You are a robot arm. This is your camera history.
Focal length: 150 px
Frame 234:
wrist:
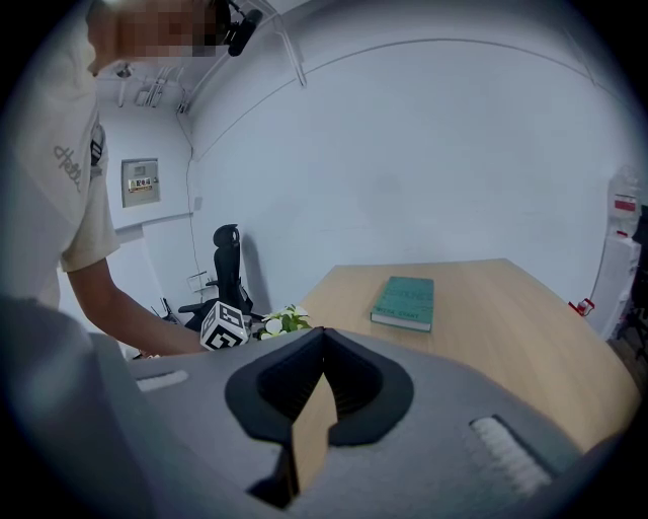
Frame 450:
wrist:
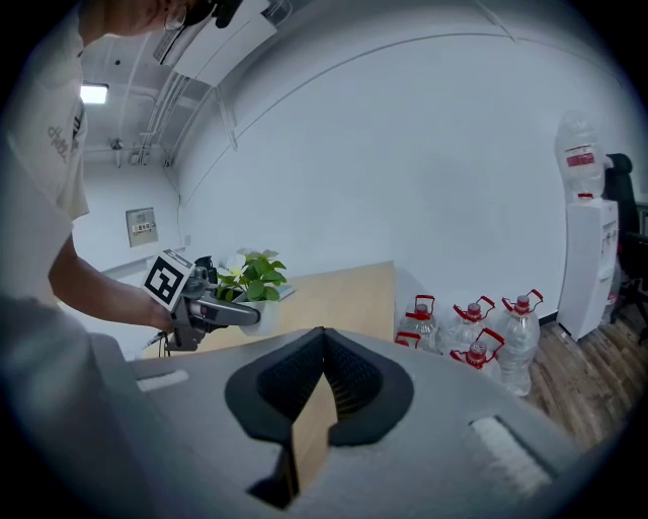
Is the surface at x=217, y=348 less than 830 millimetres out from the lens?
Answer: Yes
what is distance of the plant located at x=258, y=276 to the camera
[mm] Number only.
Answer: 238
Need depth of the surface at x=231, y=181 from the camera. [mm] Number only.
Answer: 1243
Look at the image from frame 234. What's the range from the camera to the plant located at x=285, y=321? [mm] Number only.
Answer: 288
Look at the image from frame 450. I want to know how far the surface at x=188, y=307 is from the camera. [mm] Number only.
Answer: 177
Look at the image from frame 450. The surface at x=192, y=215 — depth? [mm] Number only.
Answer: 1743
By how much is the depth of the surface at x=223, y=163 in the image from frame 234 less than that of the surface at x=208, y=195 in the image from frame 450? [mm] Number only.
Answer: 284
